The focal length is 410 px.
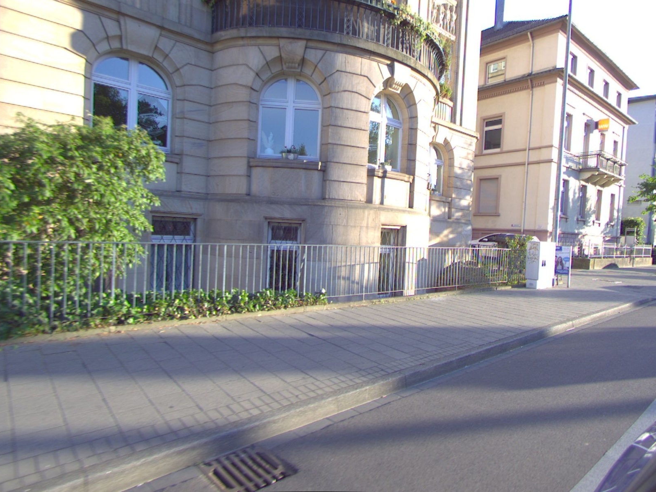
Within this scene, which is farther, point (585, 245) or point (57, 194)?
point (585, 245)

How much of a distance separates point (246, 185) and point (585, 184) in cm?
2428

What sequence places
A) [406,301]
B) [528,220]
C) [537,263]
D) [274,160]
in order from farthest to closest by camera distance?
[528,220] > [537,263] > [274,160] > [406,301]

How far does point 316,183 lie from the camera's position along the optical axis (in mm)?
9123

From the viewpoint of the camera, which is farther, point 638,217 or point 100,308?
point 638,217

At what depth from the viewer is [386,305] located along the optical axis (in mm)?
7685

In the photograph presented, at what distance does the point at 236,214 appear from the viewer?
9017 millimetres

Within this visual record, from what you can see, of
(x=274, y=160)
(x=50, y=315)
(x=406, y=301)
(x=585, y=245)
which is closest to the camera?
(x=50, y=315)

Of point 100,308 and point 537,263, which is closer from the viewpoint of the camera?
point 100,308

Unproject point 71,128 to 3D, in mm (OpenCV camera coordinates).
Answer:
(-3021, -1322, 4696)

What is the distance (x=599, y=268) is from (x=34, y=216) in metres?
22.3

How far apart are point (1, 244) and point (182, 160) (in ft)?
16.7

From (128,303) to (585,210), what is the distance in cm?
2769

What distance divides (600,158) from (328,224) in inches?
860

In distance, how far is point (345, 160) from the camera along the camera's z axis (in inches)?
365

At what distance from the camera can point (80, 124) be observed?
15.2 ft

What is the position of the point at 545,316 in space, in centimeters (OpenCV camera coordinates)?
(403, 125, 765)

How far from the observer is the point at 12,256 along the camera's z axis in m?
4.92

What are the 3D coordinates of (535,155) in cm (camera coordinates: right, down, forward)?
(1138, -478, 2258)

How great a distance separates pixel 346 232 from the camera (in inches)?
366

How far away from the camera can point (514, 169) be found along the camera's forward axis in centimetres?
2344

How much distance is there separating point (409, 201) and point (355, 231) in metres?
2.00

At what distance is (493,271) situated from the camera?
1461 centimetres
